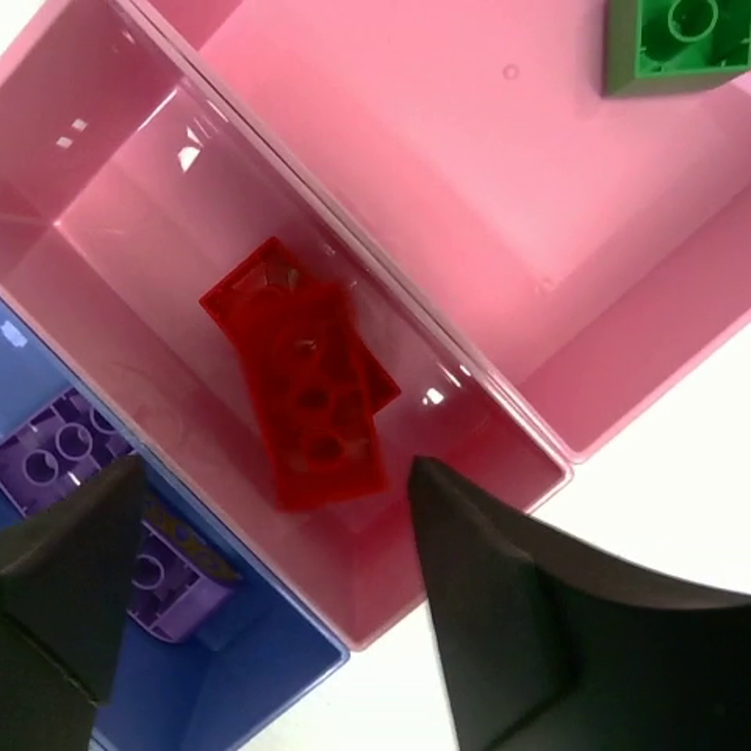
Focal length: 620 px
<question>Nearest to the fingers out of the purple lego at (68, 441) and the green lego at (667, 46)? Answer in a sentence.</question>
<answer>Considering the purple lego at (68, 441) and the green lego at (667, 46), the one nearest the gripper tips turns out to be the purple lego.</answer>
